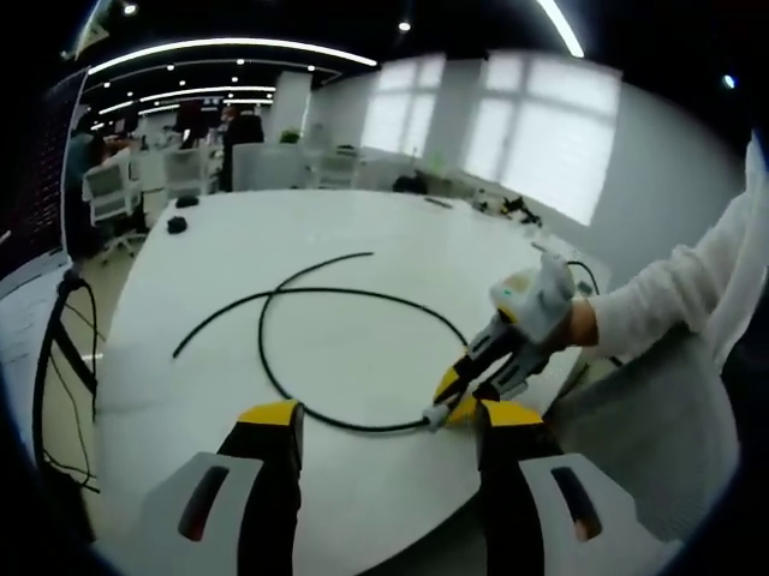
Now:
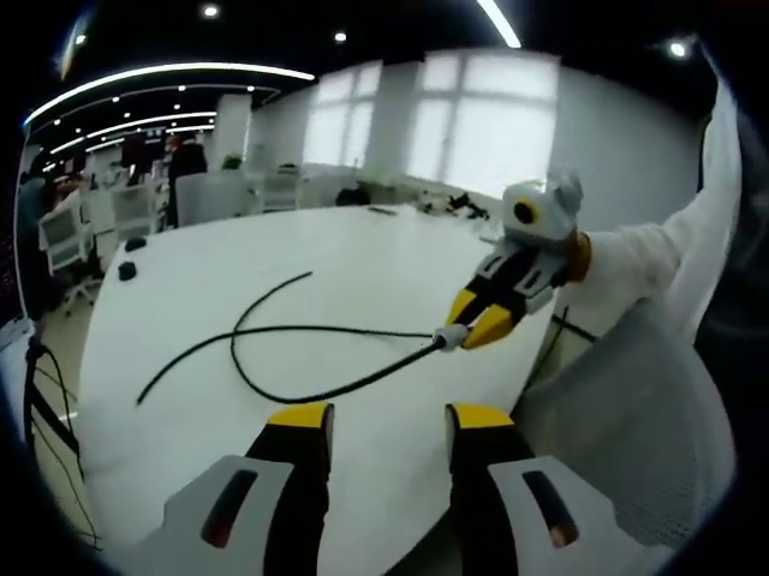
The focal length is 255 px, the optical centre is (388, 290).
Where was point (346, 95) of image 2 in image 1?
[408, 85]
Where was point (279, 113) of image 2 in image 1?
[339, 95]
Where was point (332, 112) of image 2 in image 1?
[393, 100]
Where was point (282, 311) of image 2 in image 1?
[330, 284]
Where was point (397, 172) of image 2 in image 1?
[454, 166]
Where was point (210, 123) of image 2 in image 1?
[269, 97]
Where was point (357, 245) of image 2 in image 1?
[410, 232]
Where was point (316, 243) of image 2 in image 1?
[370, 224]
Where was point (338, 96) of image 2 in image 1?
[400, 85]
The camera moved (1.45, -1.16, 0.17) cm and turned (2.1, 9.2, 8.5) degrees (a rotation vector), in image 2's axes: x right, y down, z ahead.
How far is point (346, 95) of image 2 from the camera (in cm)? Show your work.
In image 1: (408, 85)
Lens distortion: too large to triangulate
Depth ≈ 298.0 cm
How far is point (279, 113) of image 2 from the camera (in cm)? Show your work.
In image 1: (339, 95)
Lens distortion: too large to triangulate
Depth ≈ 404.6 cm
